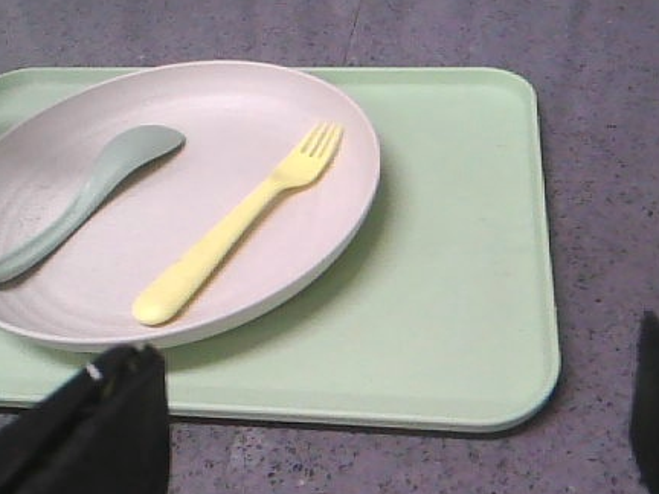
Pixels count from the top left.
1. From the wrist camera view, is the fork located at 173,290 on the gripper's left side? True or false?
true
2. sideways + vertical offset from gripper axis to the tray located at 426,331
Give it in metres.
0.017 metres right, then 0.109 metres down
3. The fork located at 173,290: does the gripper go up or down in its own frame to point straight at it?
down
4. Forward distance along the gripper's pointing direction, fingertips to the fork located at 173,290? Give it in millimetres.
222 millimetres
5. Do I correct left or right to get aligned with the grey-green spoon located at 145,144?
left
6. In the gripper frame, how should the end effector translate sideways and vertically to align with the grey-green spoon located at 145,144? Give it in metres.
0.140 metres left, then 0.058 metres down
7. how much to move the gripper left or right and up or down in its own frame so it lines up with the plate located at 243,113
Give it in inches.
3.6 inches left, then 2.0 inches down
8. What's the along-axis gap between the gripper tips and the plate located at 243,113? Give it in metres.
0.358 metres
